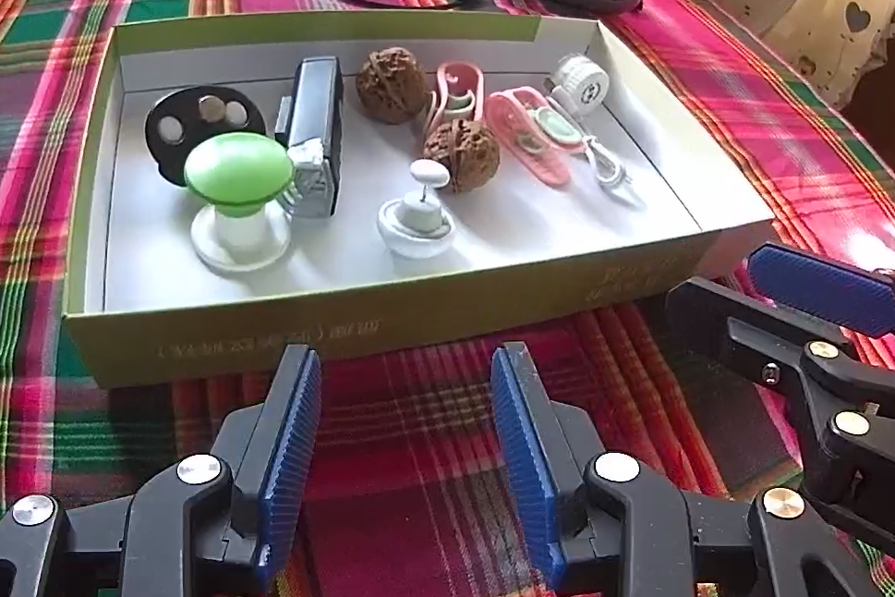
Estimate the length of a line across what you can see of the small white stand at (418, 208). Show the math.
Real size ~ 2.2 cm
Opposite edges: (377, 214), (442, 206)
Size in pixels = sqrt((442 - 377)**2 + (214 - 206)**2) = 65 px
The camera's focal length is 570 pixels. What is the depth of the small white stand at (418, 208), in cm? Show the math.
Distance = focal length * real size / size in pixels = 570 * 2.2 / 65 = 19.3 cm
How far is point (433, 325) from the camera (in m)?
0.159
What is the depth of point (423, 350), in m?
0.170
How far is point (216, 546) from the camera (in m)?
0.066
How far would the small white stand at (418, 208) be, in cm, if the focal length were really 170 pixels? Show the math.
Distance = focal length * real size / size in pixels = 170 * 2.2 / 65 = 5.8 cm
